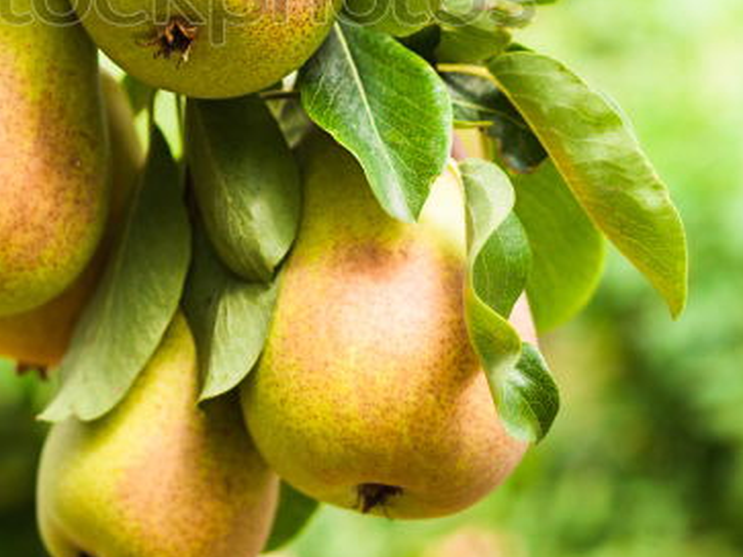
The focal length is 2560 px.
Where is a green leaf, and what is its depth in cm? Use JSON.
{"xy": [129, 295], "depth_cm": 58.8}
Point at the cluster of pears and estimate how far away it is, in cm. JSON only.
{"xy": [64, 170], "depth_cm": 58.6}
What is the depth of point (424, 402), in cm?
55.2
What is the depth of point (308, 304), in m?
0.56
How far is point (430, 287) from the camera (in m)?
0.56
